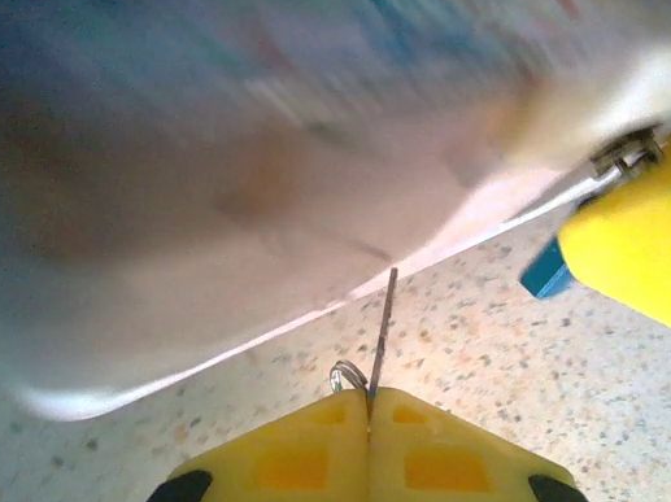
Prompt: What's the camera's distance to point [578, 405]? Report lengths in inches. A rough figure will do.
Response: Its depth is about 7 in.

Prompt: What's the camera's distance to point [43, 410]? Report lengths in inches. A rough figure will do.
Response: Its depth is about 4 in.

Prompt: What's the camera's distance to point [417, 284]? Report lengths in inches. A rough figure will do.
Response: Its depth is about 7 in.

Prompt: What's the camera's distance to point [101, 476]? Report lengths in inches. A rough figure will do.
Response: Its depth is about 4 in.

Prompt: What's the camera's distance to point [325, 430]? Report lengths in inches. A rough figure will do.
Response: Its depth is about 3 in.

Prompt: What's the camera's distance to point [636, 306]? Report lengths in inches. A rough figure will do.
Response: Its depth is about 4 in.

